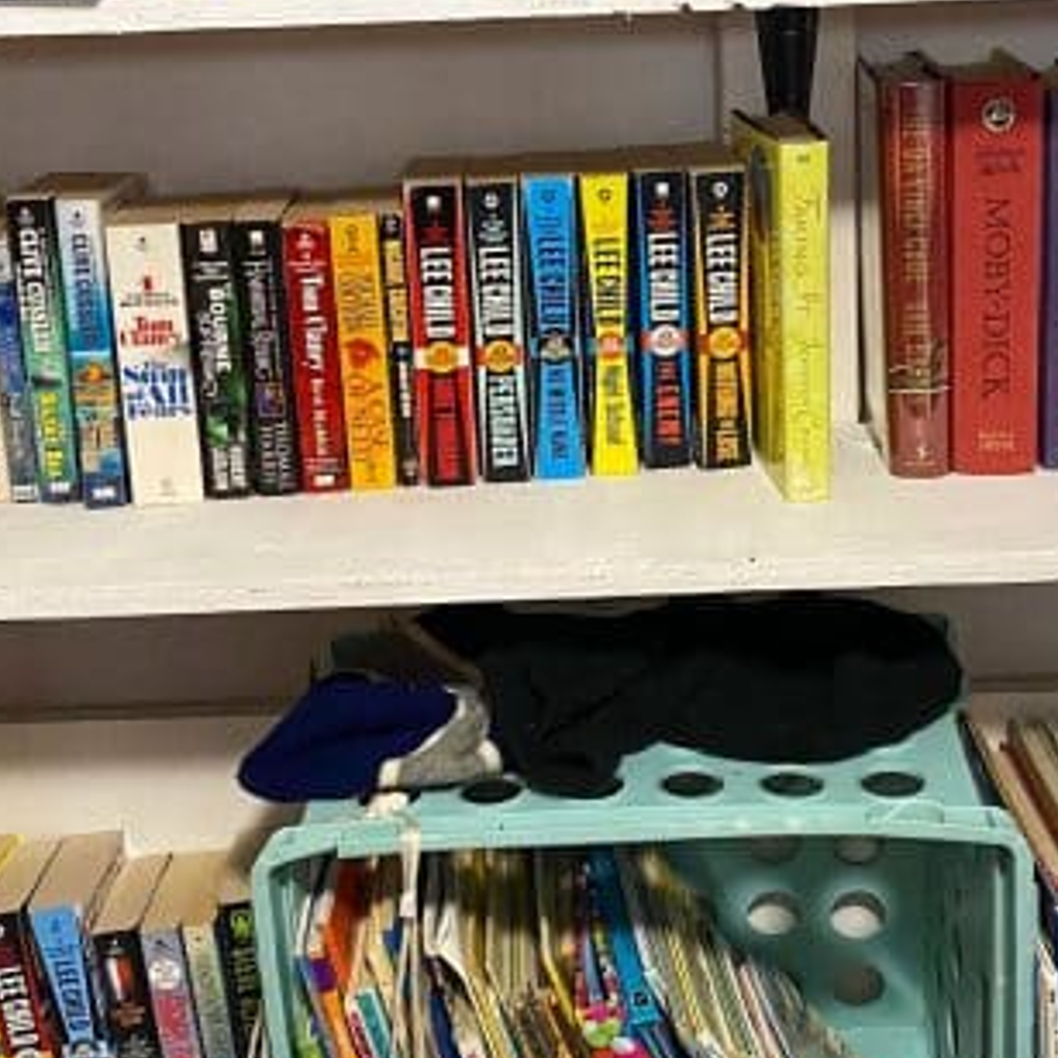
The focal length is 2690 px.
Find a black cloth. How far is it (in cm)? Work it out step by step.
Location: (701, 680)
Opposite edges: (480, 687), (956, 673)
Span in the image = √((956 − 480)² + (687 − 673)²) = 476 px
True span ≈ 26.0 cm
Depth = focal length × true span ÷ span in the image = 2690 × 26.0 ÷ 476 = 146.9 cm
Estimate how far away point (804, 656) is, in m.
1.495
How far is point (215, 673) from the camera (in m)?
1.702
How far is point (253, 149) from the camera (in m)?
1.607
